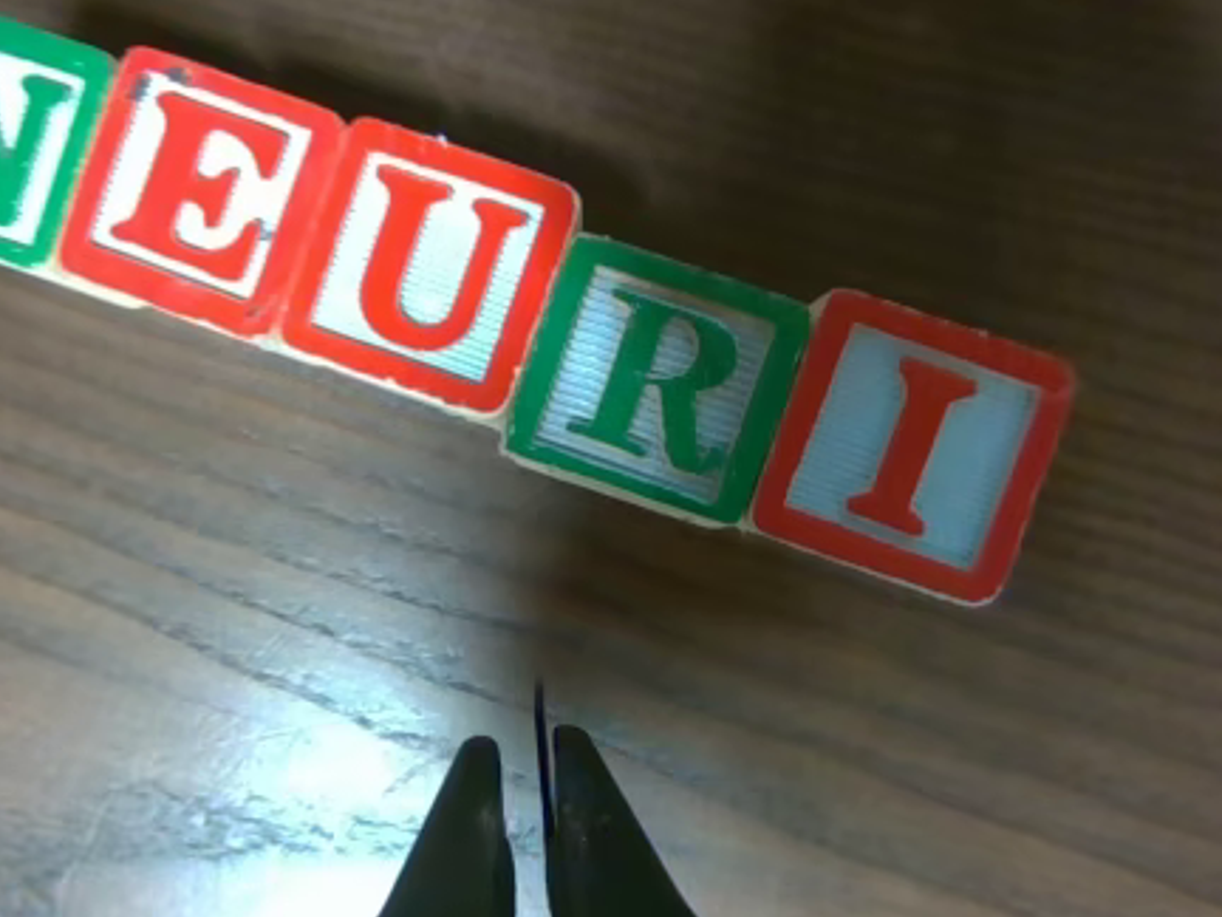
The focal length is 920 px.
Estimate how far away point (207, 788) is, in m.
0.14
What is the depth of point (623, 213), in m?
0.14
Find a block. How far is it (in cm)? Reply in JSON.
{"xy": [926, 414], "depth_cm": 10.4}
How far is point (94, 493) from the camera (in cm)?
14.5
